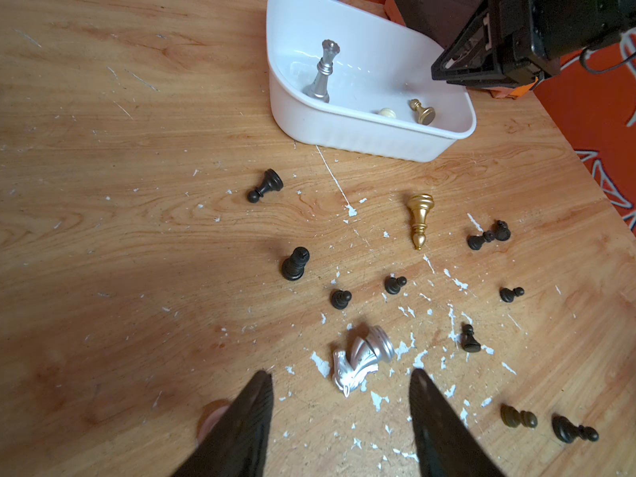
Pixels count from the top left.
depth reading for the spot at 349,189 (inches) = 11.4
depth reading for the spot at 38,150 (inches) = 8.5
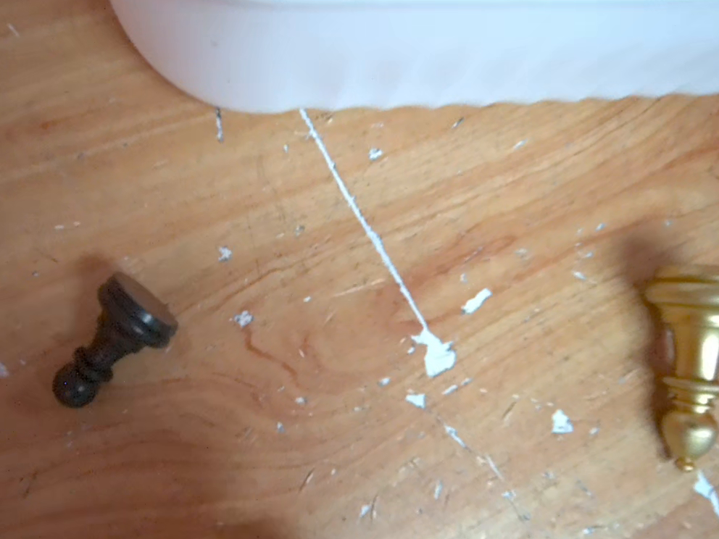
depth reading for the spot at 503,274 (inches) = 6.2
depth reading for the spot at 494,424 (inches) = 5.8
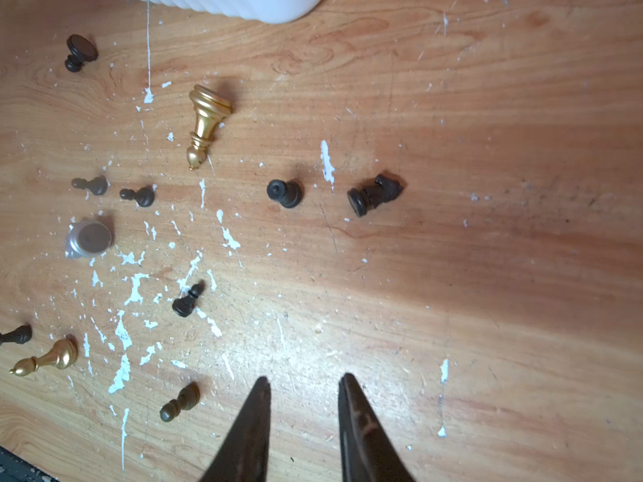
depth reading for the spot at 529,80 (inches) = 6.2
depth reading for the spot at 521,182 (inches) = 6.2
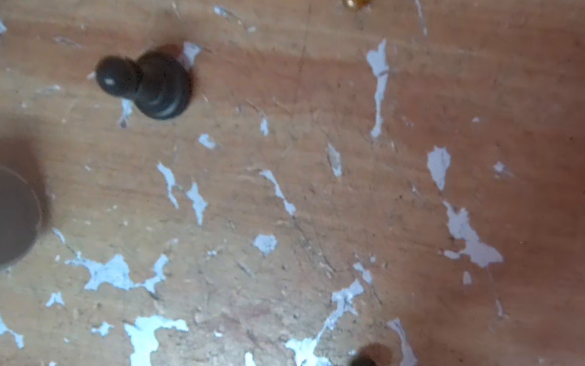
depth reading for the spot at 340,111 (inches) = 4.8
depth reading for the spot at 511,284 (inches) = 4.4
